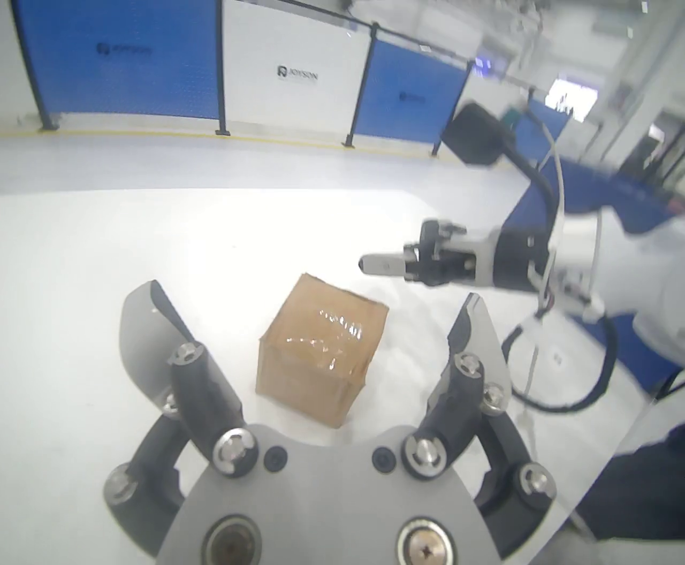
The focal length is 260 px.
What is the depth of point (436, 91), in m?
3.056
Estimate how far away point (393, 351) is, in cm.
28.7
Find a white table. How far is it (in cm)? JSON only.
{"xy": [106, 241], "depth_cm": 32.0}
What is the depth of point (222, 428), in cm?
6.8
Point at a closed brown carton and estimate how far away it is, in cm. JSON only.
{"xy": [315, 368], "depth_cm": 16.6}
